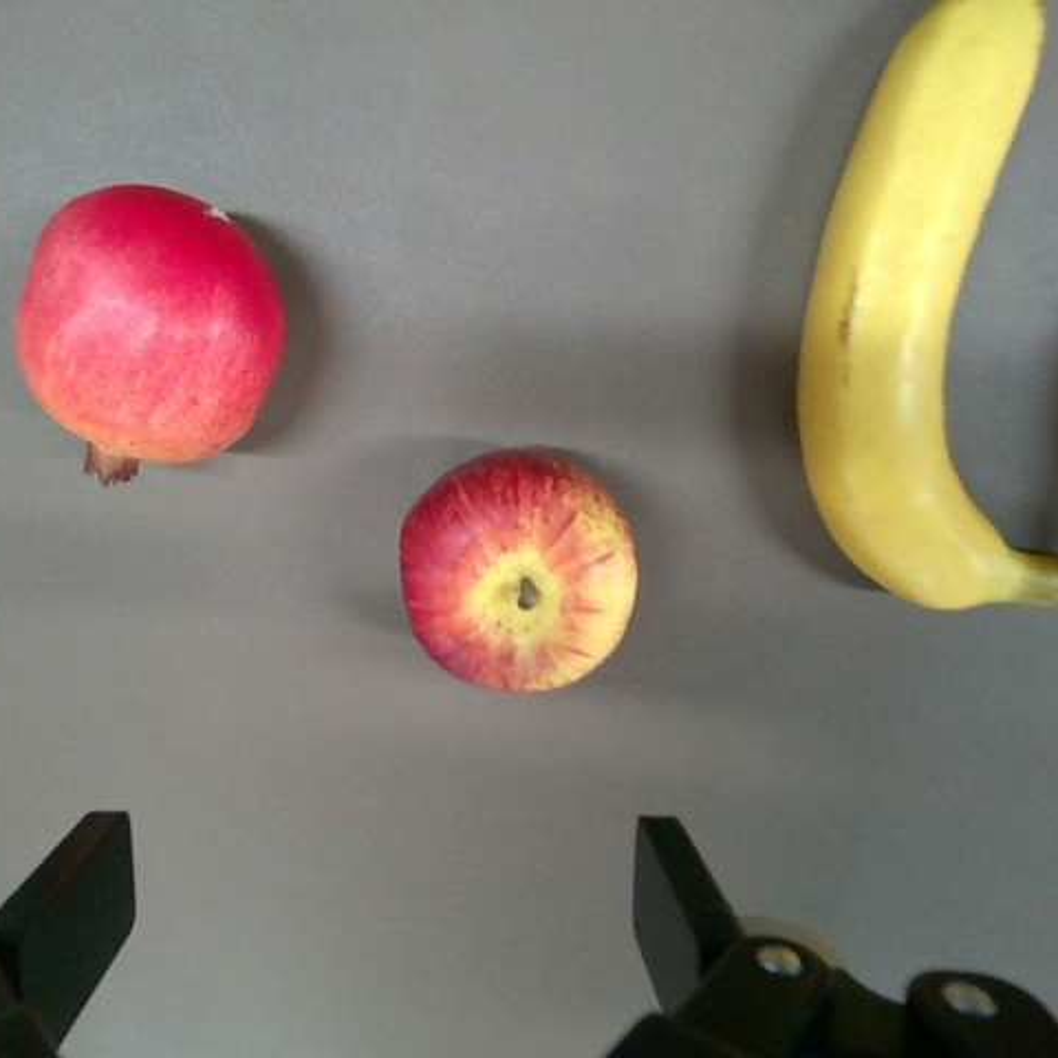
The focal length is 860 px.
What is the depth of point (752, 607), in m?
0.30
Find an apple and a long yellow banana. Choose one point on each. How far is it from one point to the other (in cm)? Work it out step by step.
Apple: at (521, 574), depth ≈ 24.2 cm
Long yellow banana: at (955, 82), depth ≈ 22.4 cm
Gap across the image ≈ 17.3 cm
Depth gap = 24.2 - 22.4 = 1.8 cm
Total distance = sqrt(gap across the image^2 + depth gap^2) = sqrt(17.3^2 + 1.8^2) = 17.4 cm
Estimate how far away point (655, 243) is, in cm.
27.3
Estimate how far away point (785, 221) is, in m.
0.27
